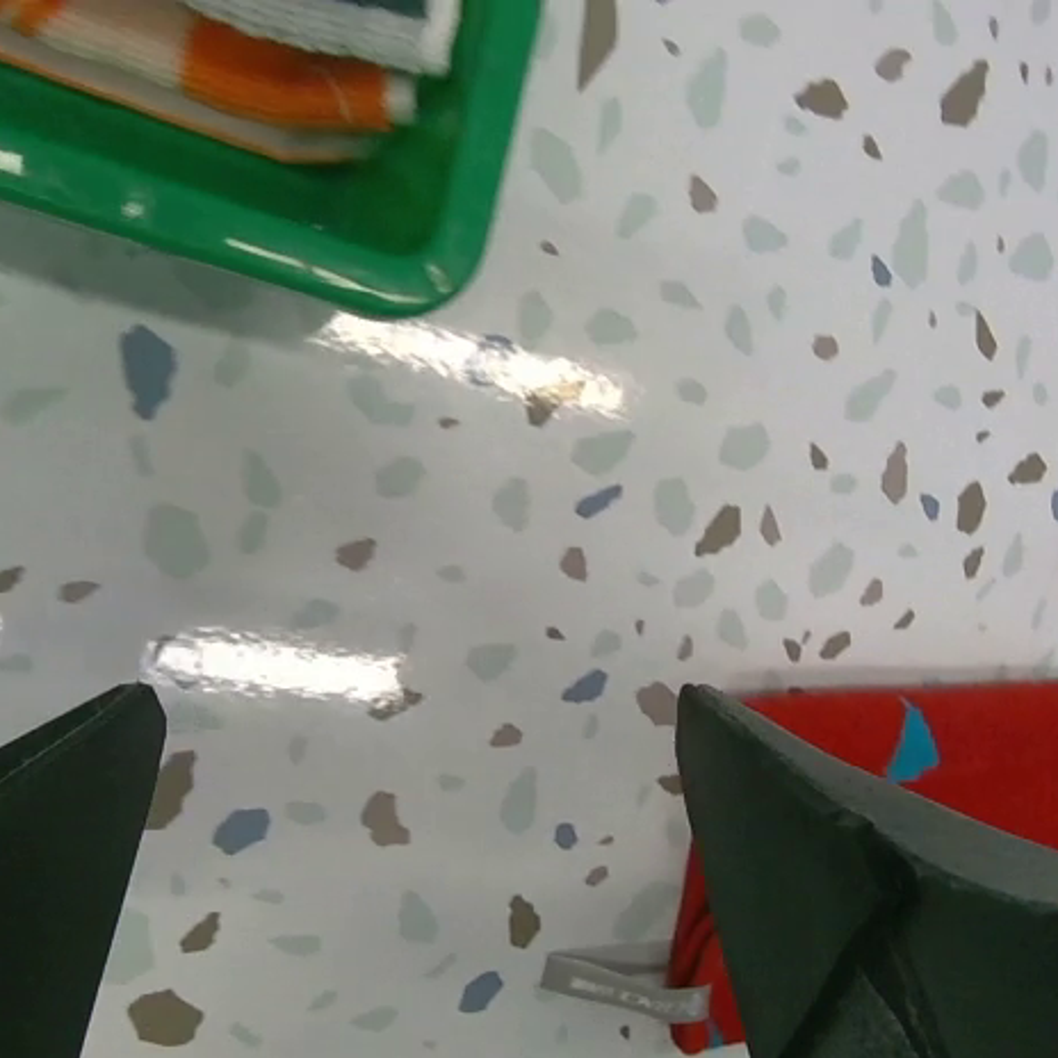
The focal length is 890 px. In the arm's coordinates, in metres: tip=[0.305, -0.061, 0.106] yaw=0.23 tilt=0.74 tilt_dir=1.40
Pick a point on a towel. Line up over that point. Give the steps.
Towel: pixel (407, 35)
Spot straight below the gripper: (305, 588)
Error right in the image: about 0.010 m
Error up in the image: about 0.117 m
Image right, in the arm's axes = (cos(yaw), sin(yaw)) = (cos(0.23), sin(0.23)) = (0.974, 0.228)
Image up, in the arm's axes = (-sin(yaw), cos(yaw)) = (-0.228, 0.974)
Move = error right * image right + error up * image up = 0.010 * (0.974, 0.228) + 0.117 * (-0.228, 0.974) = (-0.017, 0.116) m
Target = tip + move = (0.305, -0.061) + (-0.017, 0.116) = (0.288, 0.055) m
Distance to move = sqrt((-0.017)^2 + 0.116^2) = 0.117 m
Lined up before the move (within 0.02 m)? 0.117 >= 0.02, so no
